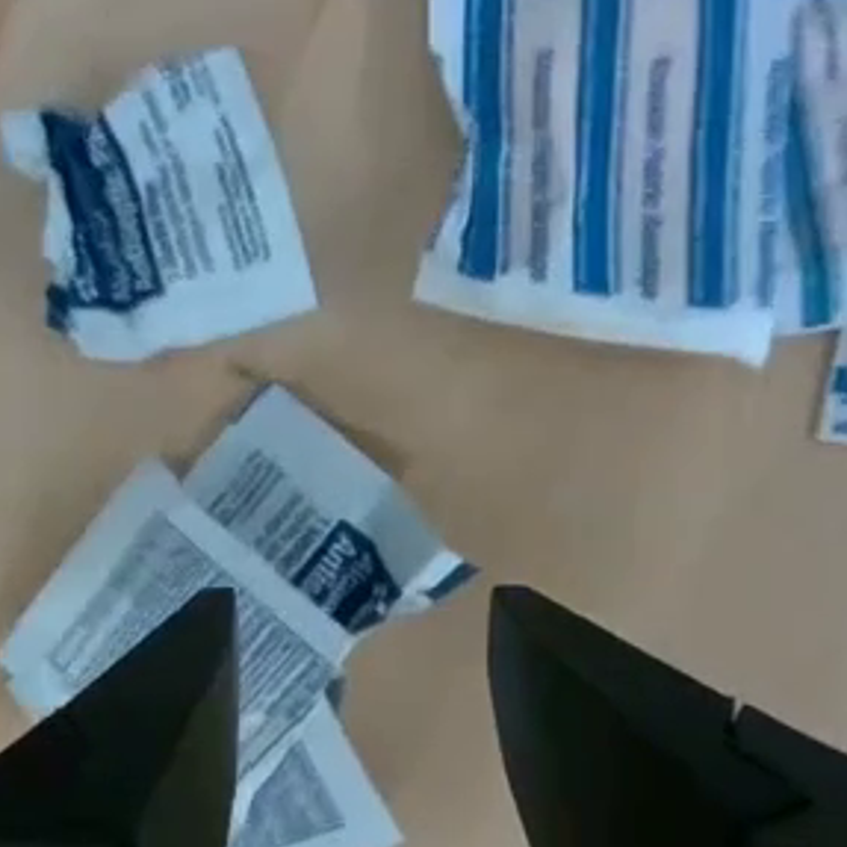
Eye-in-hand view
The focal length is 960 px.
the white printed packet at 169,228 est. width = 3.8 cm
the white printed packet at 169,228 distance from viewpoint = 15.2 cm
